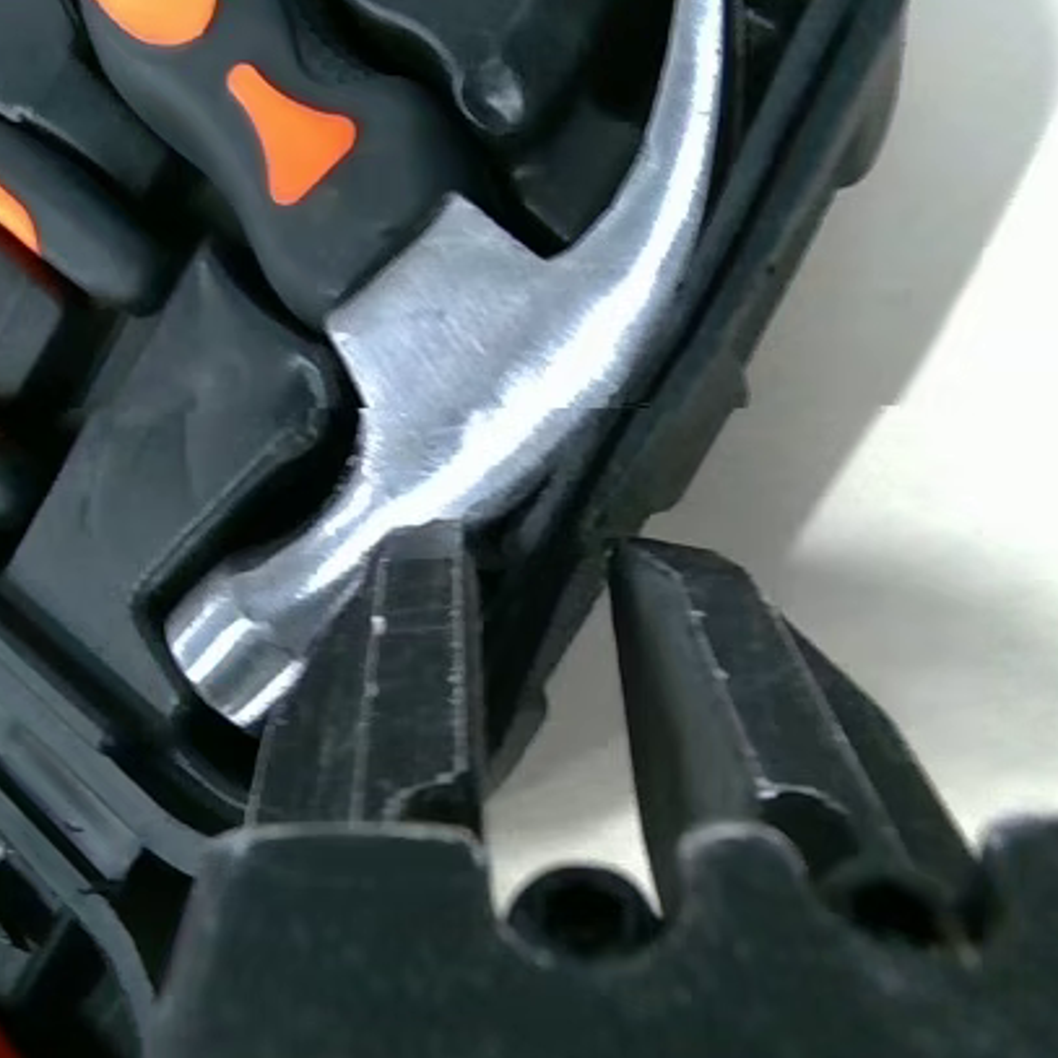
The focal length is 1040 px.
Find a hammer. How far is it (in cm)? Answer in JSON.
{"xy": [510, 357], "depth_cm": 11.5}
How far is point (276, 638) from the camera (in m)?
0.124
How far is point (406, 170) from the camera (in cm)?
12.1
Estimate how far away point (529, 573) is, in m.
0.114
